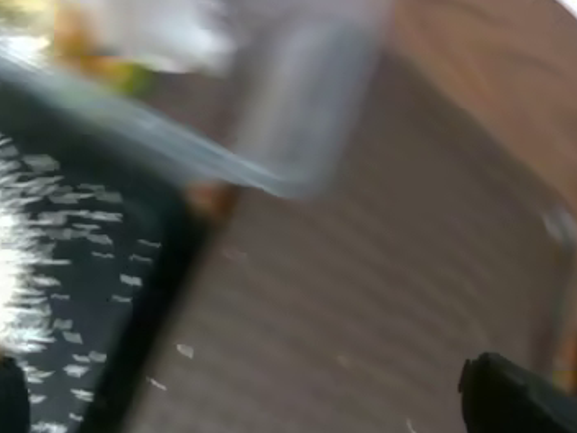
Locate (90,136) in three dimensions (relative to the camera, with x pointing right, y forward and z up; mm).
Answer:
(-100, 260, 40)

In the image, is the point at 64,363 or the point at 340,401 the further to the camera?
the point at 340,401

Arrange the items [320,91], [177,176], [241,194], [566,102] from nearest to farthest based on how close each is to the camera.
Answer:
[320,91] < [177,176] < [241,194] < [566,102]

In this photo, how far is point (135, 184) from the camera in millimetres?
281

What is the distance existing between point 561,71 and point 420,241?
0.236 metres

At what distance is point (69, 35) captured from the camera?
0.754 ft

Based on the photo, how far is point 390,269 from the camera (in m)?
0.374

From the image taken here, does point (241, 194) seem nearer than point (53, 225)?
No

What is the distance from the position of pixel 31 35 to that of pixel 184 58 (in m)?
0.087

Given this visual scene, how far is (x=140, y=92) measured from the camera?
28.9cm

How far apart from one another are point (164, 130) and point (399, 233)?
224mm

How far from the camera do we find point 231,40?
321mm

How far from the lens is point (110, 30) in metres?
0.244

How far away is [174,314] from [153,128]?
0.128 m

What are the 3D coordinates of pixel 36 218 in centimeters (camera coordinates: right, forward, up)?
(-12.6, 25.7, -0.1)

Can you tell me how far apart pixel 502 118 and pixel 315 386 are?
0.875 feet

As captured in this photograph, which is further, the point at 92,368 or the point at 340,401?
the point at 340,401

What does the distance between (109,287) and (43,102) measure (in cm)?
10.0

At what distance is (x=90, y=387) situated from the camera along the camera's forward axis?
0.267 meters

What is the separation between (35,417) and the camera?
25.2 cm

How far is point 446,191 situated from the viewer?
0.407 metres

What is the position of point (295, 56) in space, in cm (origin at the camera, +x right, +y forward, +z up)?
(0.3, 29.2, 8.8)

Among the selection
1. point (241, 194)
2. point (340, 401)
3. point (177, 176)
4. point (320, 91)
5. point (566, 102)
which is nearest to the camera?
point (320, 91)
